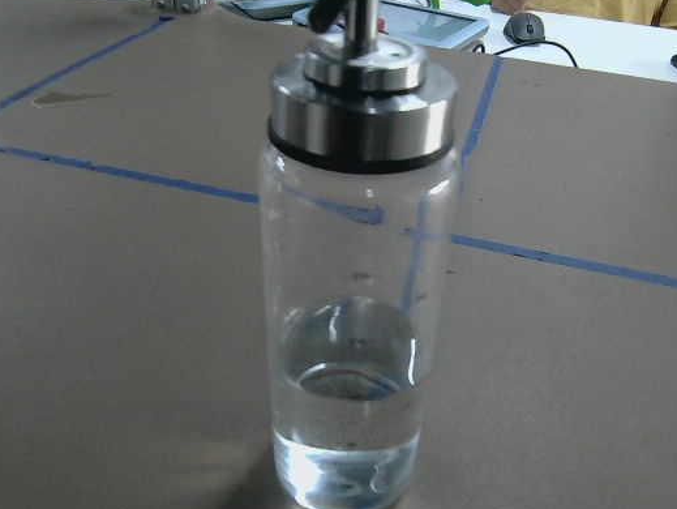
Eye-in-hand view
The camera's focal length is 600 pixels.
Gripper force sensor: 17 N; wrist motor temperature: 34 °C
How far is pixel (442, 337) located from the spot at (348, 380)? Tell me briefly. I get 0.138 meters.
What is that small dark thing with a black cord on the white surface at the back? It is a wired computer mouse.
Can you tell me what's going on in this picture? A clear bottle with a metallic top and some clear liquid inside stands on a brownish-grey surface marked with blue lines, with a computer mouse and other items behind it.
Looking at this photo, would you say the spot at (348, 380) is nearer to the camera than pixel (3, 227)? Yes
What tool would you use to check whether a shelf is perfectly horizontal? A spirit level
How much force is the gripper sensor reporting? The gripper force sensor is reporting 17 N.
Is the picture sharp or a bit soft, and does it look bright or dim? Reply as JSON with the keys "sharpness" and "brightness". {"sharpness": "a bit soft", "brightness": "somewhat dim"}
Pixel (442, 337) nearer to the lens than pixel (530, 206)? Yes
